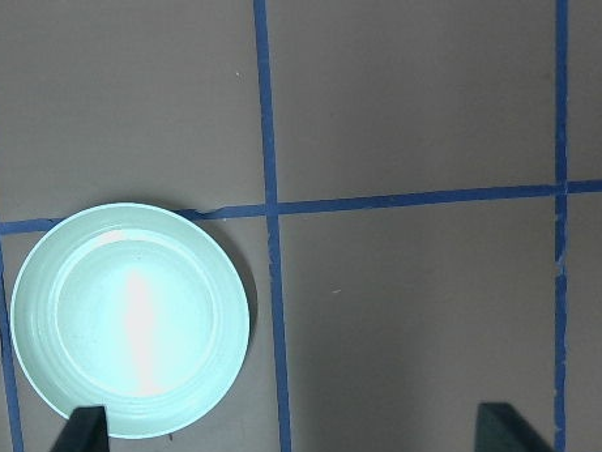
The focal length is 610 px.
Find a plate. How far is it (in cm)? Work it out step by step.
Location: (129, 305)
Endpoints: (18, 277), (242, 361)
Size in pixels = √((242 - 18)² + (361 - 277)²) = 239 px
Physical size ≈ 19.7 cm
Distance from the camera = focal length × physical size / size in pixels = 610 × 19.7 / 239 = 50.3 cm
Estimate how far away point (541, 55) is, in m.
0.489
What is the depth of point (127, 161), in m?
0.508
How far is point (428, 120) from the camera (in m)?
0.498
